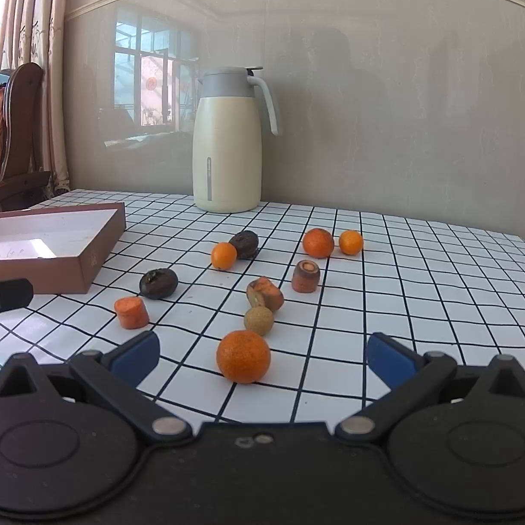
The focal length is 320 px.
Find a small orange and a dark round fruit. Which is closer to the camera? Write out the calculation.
Small orange: pixel (242, 355), depth ≈ 21.4 cm
Dark round fruit: pixel (159, 283), depth ≈ 31.8 cm
Depths: 21.4 < 31.8
Answer: small orange
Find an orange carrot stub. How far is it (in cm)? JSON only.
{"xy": [133, 316], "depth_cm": 26.9}
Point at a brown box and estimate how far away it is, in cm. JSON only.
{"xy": [59, 248], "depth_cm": 42.4}
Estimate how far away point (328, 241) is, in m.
0.414
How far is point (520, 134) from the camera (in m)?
0.477
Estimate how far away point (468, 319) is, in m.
0.295
